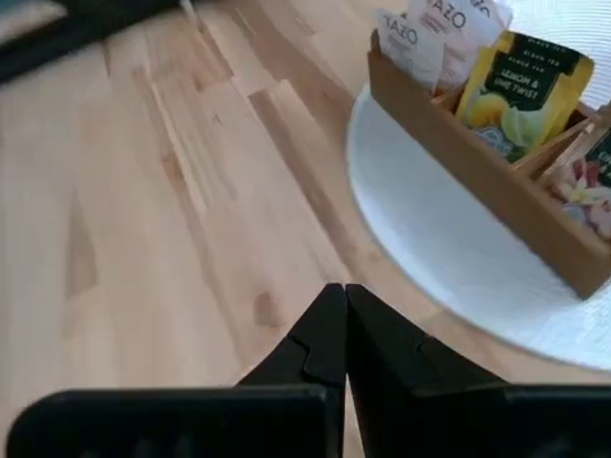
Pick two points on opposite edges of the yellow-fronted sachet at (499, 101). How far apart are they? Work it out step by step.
Physical size ≈ 6.5 cm
Edges: (466, 87), (555, 125)
Apparent size = √((555 − 466)² + (125 − 87)²) = 97 px
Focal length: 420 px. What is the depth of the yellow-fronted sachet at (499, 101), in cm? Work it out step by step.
Depth = focal length × physical size ÷ apparent size = 420 × 6.5 ÷ 97 = 28.1 cm
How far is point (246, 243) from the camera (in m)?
0.332
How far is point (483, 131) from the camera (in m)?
0.304
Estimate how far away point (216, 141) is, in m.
0.397
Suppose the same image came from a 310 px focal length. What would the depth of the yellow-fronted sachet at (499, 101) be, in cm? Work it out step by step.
Depth = focal length × physical size ÷ apparent size = 310 × 6.5 ÷ 97 = 20.8 cm
